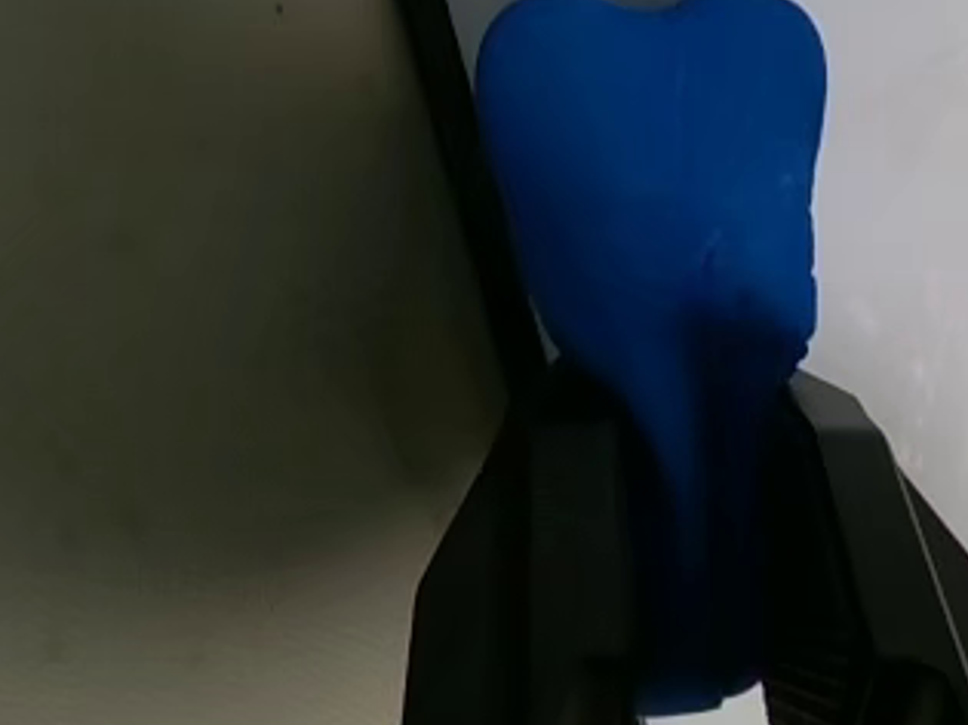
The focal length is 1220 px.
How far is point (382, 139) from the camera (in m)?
0.14
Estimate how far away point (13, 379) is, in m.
0.13
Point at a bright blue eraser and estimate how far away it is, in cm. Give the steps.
Location: (653, 228)
Opposite edges: (648, 10), (673, 710)
Size in pixels = √((673 - 648)² + (710 - 10)²) = 700 px
Real size ≈ 6.8 cm
Depth = focal length · real size / size in pixels = 1220 · 6.8 / 700 = 11.9 cm
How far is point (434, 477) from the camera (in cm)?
15.0
